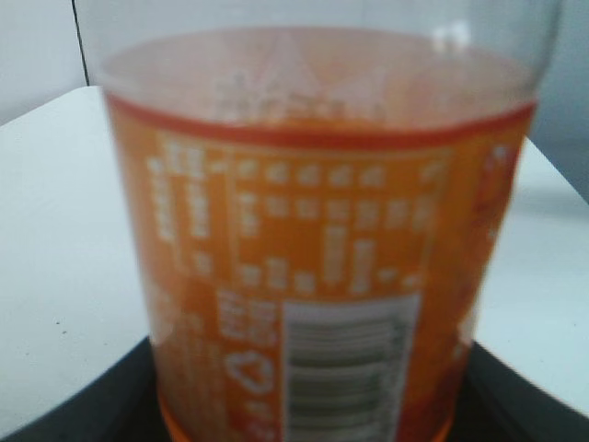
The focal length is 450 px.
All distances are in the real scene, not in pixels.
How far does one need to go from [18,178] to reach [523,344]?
0.393 m

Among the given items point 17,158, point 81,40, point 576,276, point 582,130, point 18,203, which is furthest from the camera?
point 81,40

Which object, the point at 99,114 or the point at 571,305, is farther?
the point at 99,114

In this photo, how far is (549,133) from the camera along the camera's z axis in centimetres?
54.3

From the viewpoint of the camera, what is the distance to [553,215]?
353 millimetres

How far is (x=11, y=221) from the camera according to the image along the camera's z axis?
12.80 inches

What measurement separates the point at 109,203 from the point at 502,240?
29.2cm

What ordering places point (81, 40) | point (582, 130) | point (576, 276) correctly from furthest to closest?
point (81, 40) > point (582, 130) > point (576, 276)

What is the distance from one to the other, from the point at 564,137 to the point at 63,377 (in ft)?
1.828

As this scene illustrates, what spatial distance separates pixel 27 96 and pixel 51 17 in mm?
107

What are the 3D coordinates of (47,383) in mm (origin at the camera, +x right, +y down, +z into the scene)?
(-110, 79, 204)

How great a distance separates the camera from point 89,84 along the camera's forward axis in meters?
0.659

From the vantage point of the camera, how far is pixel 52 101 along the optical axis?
584mm

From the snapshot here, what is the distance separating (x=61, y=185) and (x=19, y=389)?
0.704 feet

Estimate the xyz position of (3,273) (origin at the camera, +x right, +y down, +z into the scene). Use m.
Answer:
(-0.174, 0.040, 0.273)

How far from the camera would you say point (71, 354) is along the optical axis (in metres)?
0.219

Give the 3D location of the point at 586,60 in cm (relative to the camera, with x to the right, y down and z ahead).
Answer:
(31.5, -15.7, 49.2)

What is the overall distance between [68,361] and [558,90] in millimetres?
549

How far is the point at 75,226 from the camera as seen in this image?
1.055ft

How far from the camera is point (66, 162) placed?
0.418m

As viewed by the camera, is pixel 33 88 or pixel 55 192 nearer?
pixel 55 192

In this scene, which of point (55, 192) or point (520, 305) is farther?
point (55, 192)

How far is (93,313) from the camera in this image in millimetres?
244
